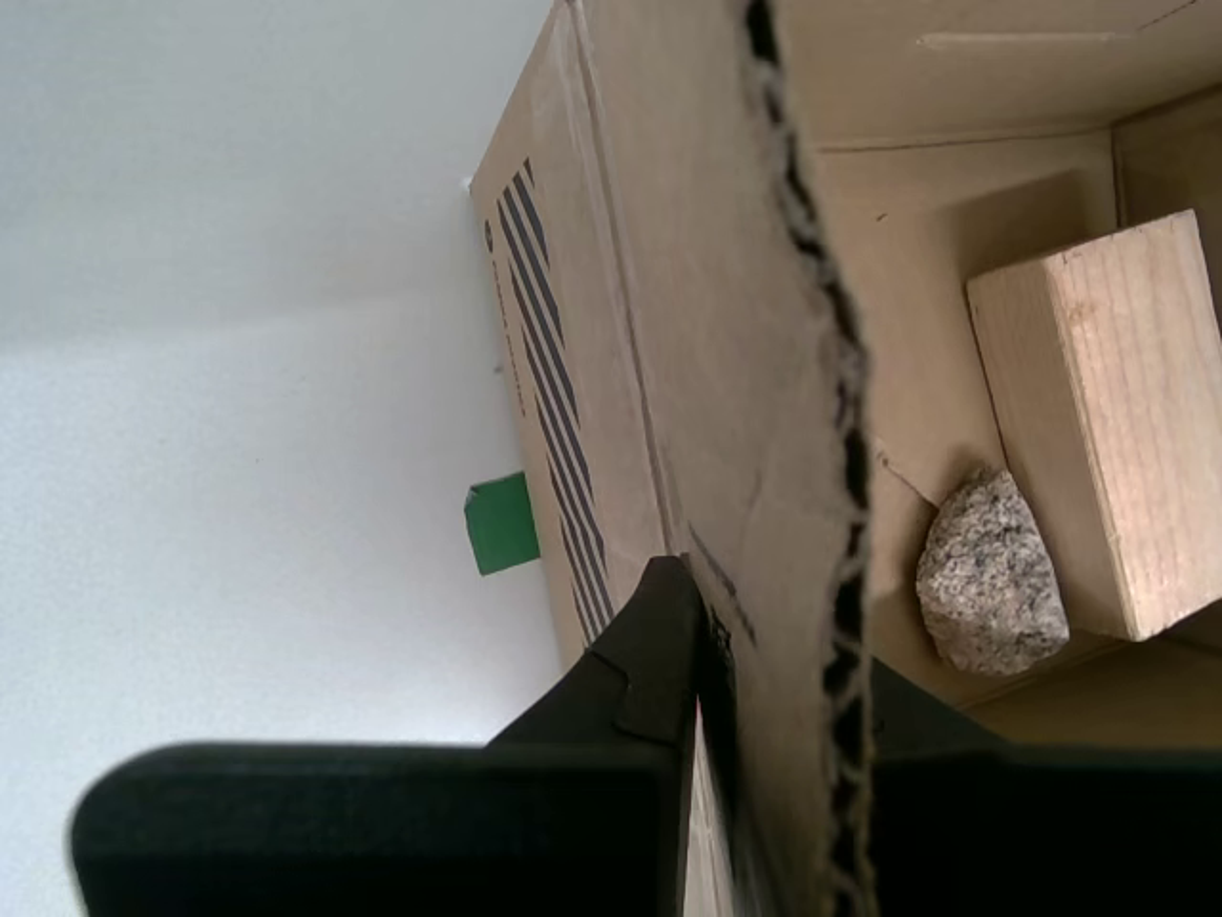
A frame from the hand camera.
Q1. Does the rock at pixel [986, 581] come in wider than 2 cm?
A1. yes

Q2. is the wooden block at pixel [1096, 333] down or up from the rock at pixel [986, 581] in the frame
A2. up

